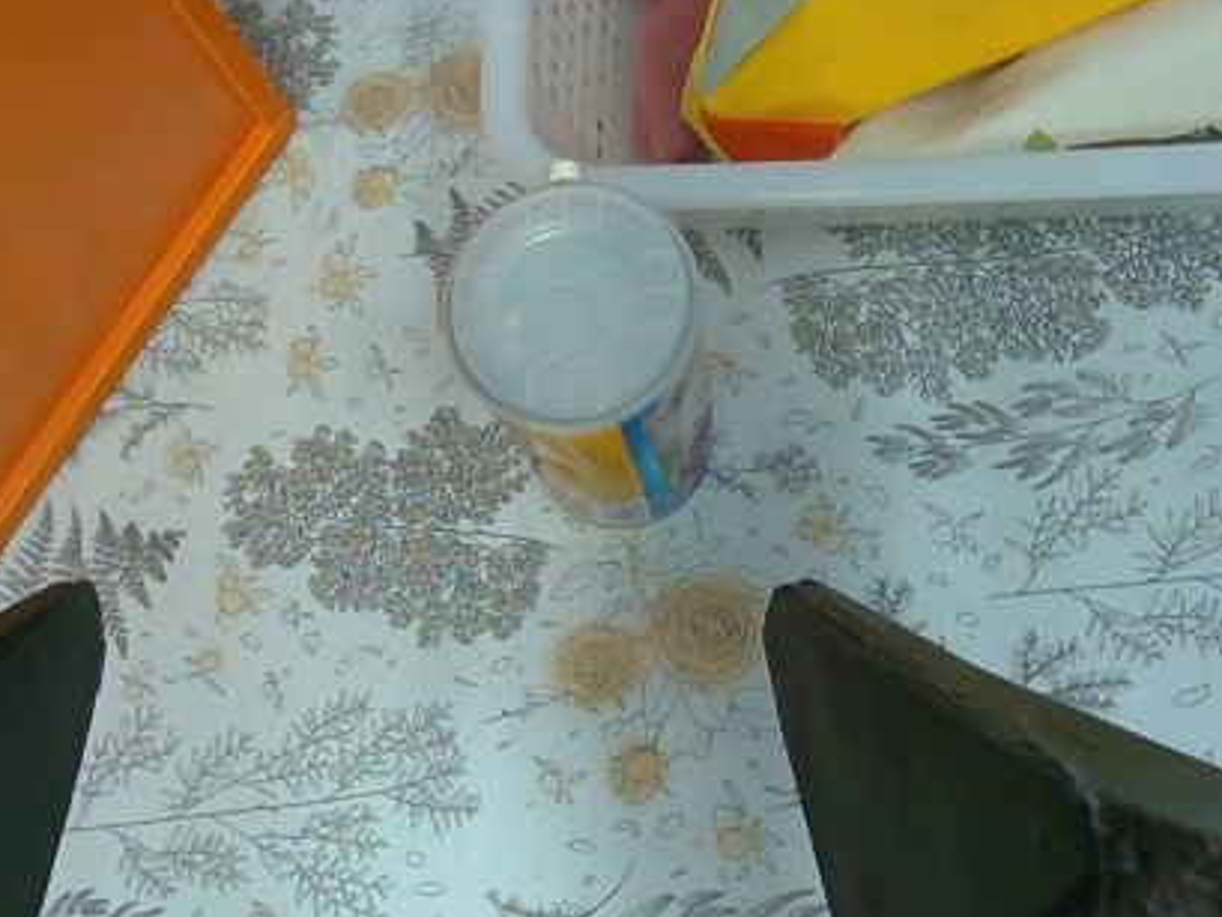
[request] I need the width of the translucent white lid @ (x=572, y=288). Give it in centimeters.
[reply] 6.3 cm
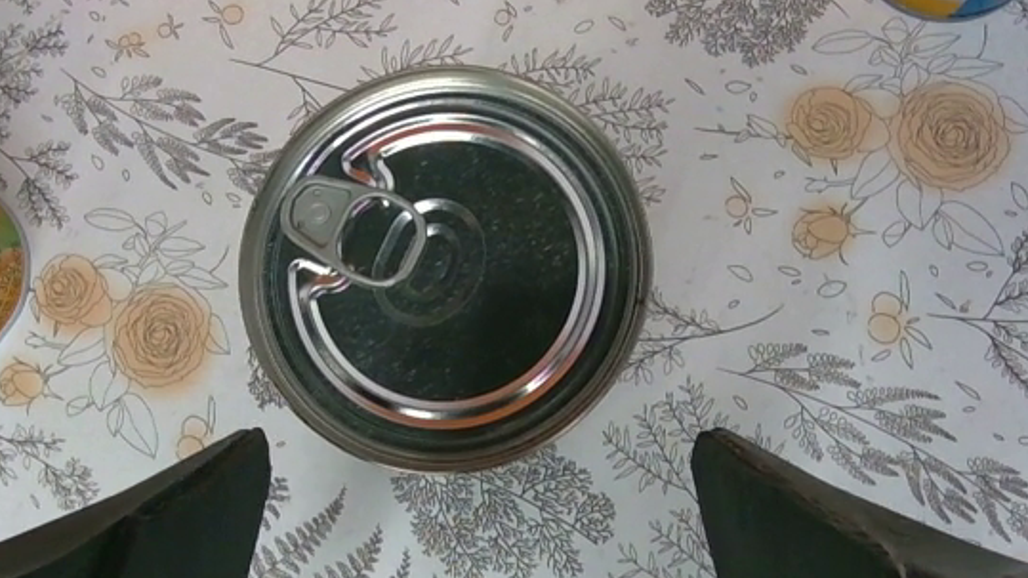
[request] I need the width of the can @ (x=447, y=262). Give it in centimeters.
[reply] 8.5 cm
